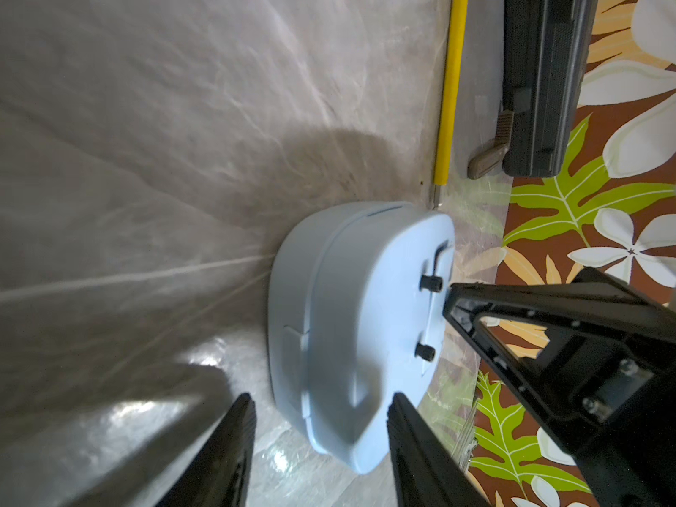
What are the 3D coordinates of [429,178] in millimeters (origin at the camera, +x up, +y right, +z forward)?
(50, 65, 206)

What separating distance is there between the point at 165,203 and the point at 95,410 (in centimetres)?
4.9

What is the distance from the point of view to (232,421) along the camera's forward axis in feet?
0.26

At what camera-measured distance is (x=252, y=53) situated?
0.08 metres

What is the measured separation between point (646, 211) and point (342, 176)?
0.59 metres

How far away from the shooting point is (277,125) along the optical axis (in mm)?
92

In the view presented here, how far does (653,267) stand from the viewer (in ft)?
1.56

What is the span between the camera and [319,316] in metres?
0.09

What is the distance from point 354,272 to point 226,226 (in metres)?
0.04

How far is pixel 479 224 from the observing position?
1.203 feet

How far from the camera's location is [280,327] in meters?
0.10

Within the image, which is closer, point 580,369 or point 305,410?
point 305,410

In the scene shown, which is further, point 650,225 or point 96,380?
point 650,225

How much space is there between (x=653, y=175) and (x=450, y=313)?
1.815 feet

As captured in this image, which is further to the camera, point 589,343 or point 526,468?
point 526,468

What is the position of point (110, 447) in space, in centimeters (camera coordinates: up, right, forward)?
(-4.6, -5.8, 6.9)

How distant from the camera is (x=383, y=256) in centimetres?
8.3

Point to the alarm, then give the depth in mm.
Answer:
(355, 307), 79 mm
